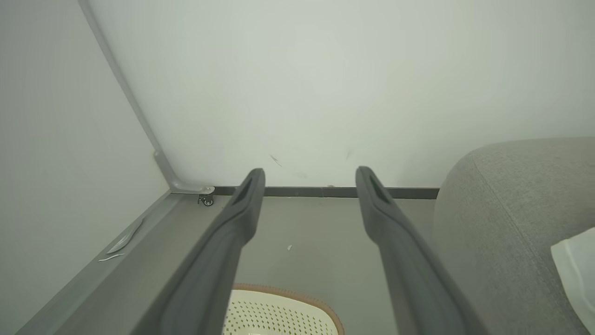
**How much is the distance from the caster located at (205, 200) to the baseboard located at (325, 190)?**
0.479 m

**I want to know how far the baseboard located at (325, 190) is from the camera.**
0.815 m

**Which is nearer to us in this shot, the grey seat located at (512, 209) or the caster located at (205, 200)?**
The grey seat

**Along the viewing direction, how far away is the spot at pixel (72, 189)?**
0.625 m

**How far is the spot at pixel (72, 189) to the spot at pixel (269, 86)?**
0.627 m

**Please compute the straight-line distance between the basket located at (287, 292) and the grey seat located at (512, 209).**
0.371 m

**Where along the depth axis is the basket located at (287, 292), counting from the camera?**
0.432 m

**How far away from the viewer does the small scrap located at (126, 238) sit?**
0.776 m

